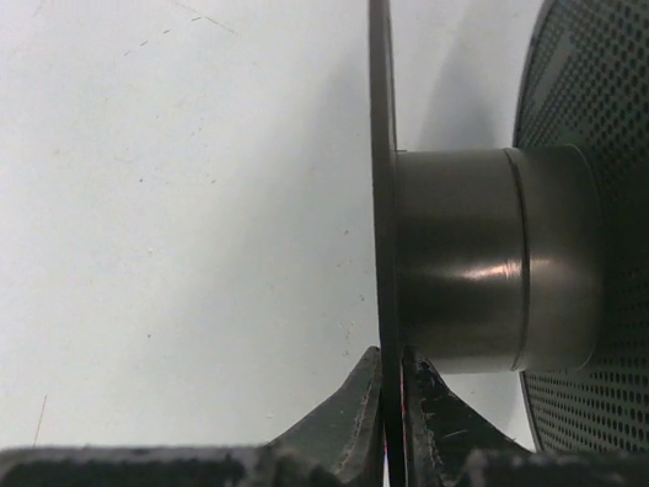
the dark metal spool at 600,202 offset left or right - 65 millimetres right
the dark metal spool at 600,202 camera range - 166 millimetres
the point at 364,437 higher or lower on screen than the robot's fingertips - lower
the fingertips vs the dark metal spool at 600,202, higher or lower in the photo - lower
